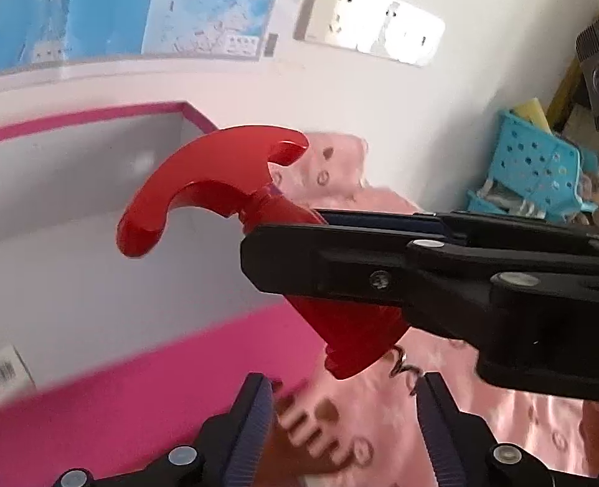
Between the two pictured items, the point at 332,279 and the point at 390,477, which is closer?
the point at 332,279

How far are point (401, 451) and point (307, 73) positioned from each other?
408 mm

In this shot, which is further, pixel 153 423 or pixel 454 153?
pixel 454 153

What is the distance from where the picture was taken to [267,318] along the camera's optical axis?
161 millimetres

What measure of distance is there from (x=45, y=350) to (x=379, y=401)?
0.789 feet

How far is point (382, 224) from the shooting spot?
119 millimetres

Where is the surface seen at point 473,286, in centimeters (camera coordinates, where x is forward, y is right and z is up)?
(6.6, 3.3, -0.8)

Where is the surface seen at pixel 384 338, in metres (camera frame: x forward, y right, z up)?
(0.098, 0.023, -0.025)

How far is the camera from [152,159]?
1.101ft

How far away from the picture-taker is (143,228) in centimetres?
8.4

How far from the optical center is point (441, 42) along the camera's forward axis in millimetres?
520

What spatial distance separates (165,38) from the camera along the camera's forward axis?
31.0cm

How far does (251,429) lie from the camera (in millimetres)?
91

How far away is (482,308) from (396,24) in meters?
0.51

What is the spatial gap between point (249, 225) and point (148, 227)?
0.102 ft

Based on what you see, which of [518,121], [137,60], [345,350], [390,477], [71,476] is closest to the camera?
[71,476]

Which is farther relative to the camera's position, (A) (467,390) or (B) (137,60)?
(B) (137,60)

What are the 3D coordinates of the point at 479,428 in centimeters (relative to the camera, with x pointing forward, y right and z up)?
(7.8, 4.3, -4.4)

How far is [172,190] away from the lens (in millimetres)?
92

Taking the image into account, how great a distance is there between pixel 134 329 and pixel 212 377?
0.373 ft

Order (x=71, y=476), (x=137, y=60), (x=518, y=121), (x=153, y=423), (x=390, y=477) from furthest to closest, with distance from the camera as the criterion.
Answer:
(x=518, y=121), (x=137, y=60), (x=390, y=477), (x=153, y=423), (x=71, y=476)

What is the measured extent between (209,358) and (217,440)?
0.07 meters

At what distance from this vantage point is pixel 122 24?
0.28m
